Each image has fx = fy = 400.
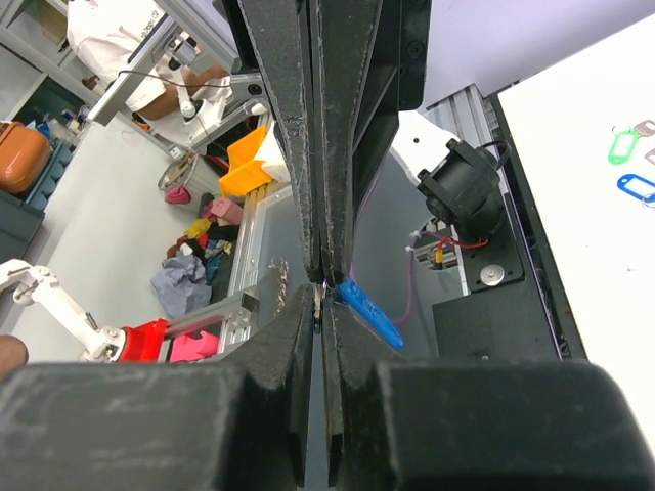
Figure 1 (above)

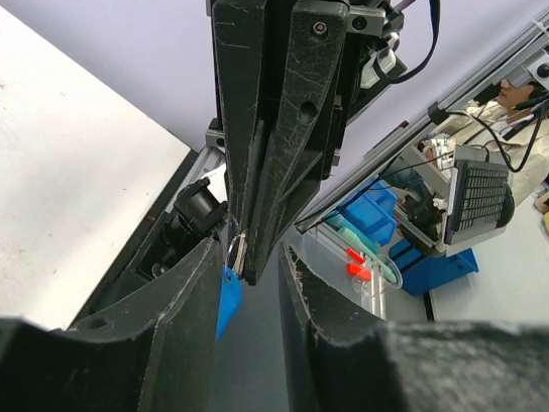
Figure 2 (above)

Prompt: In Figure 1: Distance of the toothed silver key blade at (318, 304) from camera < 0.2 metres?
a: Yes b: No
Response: a

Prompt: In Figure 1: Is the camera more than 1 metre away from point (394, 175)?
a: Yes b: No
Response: b

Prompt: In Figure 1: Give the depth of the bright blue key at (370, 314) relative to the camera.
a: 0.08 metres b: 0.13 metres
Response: b

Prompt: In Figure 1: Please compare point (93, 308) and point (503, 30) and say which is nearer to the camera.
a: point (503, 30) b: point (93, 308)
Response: a

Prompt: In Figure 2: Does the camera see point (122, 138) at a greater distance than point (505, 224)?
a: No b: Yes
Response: a

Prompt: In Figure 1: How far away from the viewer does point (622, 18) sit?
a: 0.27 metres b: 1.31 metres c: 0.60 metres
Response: c

